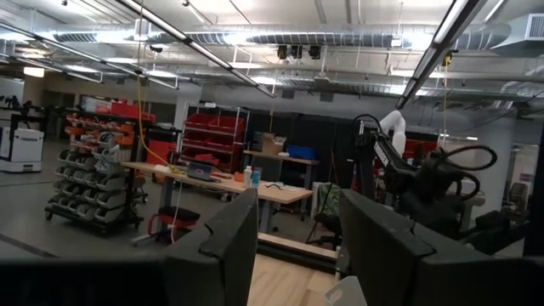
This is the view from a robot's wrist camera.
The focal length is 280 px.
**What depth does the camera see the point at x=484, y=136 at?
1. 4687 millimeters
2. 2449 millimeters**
1. 4687 millimeters

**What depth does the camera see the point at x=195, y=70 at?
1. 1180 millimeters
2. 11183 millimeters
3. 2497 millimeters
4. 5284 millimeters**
4. 5284 millimeters

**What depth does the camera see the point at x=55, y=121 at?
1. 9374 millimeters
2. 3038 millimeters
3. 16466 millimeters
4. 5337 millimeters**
4. 5337 millimeters

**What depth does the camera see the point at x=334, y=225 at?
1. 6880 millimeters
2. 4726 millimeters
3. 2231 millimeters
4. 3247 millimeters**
4. 3247 millimeters

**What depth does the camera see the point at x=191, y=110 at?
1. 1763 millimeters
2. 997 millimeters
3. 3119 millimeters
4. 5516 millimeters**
4. 5516 millimeters

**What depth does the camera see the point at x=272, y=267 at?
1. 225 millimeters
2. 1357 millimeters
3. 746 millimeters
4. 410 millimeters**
3. 746 millimeters

